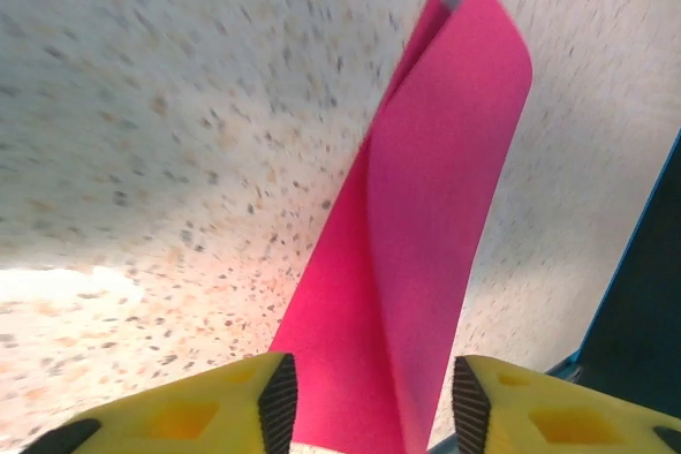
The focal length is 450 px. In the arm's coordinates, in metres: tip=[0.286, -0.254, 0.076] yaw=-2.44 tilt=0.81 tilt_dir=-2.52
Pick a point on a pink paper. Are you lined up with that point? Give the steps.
Pink paper: at (370, 322)
Spot straight below the gripper: (214, 244)
Gap right in the image: about 0.061 m
Gap up in the image: about -0.073 m
Image right, in the arm's axes = (cos(yaw), sin(yaw)) = (cos(-2.44), sin(-2.44)) = (-0.764, -0.645)
Image up, in the arm's axes = (-sin(yaw), cos(yaw)) = (0.645, -0.764)
Move = gap right * image right + gap up * image up = 0.061 * (-0.764, -0.645) + (-0.073) * (0.645, -0.764) = (-0.094, 0.016) m
New position = tip + move = (0.286, -0.254) + (-0.094, 0.016) = (0.192, -0.238) m
Distance to move = sqrt((-0.094)^2 + 0.016^2) = 0.095 m
Lined up (within 0.02 m)? 0.095 >= 0.02, so no
